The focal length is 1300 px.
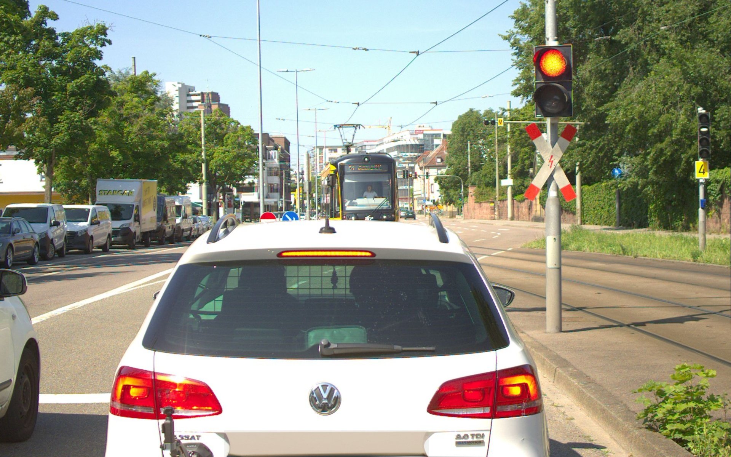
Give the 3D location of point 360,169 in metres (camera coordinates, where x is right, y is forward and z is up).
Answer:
(-0.08, 47.89, 1.99)

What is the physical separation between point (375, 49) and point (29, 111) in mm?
16892

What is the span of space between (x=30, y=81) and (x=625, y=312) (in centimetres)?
4144

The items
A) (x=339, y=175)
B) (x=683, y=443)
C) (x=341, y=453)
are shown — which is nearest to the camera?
(x=341, y=453)

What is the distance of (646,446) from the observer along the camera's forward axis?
7724 millimetres

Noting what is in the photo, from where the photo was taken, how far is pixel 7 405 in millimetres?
7801

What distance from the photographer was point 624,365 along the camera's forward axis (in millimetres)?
11016

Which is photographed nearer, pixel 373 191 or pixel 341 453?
pixel 341 453

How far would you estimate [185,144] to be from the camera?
74380 mm

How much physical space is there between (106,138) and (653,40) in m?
26.8

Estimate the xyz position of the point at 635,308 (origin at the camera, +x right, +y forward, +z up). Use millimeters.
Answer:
(3585, 17193, -1108)

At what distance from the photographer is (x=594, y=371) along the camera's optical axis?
10720 mm

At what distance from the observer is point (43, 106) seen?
47.6 metres

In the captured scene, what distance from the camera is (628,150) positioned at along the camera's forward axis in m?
59.5

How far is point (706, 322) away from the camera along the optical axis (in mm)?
14899

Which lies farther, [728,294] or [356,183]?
[356,183]

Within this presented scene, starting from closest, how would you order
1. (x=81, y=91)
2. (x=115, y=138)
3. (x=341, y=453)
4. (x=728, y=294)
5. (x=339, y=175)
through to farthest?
(x=341, y=453)
(x=728, y=294)
(x=339, y=175)
(x=81, y=91)
(x=115, y=138)

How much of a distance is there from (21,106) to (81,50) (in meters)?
10.4

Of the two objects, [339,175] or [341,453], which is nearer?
[341,453]

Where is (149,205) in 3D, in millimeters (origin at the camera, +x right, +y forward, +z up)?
(-9646, 58901, 851)

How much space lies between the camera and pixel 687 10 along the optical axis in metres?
52.4

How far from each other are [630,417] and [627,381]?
59.8 inches

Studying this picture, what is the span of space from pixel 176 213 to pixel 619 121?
23709 mm
